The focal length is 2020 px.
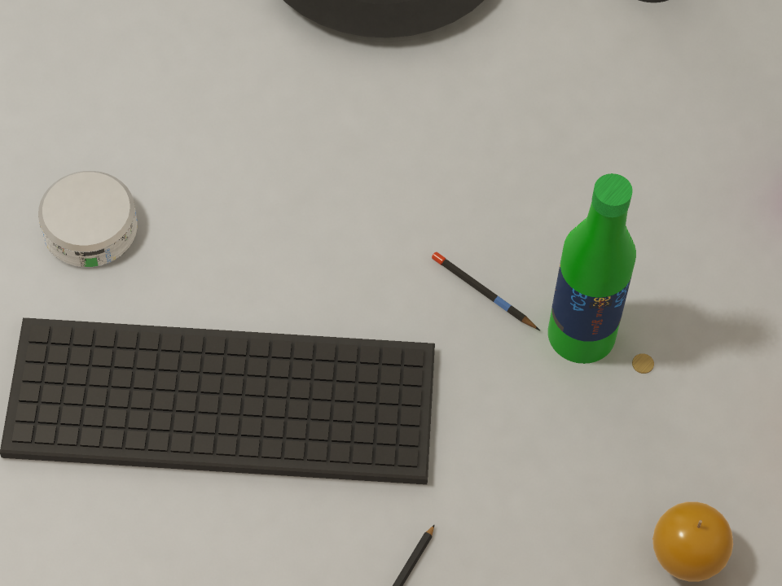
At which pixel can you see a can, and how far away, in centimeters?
[88, 219], 177.5 centimeters

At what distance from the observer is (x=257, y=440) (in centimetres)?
169.0

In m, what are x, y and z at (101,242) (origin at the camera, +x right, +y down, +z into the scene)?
(-0.253, -0.044, 1.763)

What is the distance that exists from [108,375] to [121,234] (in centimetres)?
13.3

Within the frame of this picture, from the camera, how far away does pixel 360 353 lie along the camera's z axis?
1.738m

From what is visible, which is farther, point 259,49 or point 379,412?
point 259,49

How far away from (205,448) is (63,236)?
0.236 meters

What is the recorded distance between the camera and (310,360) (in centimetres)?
173.3

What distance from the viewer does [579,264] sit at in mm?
1631

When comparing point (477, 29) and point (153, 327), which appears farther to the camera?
point (477, 29)

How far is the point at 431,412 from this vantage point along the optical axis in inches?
67.45

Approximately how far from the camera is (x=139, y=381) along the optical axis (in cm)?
171.6

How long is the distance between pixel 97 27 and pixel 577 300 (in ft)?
1.861

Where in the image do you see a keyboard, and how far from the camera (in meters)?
(221, 401), 1.711 meters

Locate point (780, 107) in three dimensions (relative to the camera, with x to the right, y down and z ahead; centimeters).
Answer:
(36.6, -17.4, 189.6)

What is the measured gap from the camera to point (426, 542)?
5.444 feet

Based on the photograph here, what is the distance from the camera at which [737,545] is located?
167.1 centimetres

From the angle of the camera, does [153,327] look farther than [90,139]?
No

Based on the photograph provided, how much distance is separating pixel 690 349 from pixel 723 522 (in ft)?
0.636
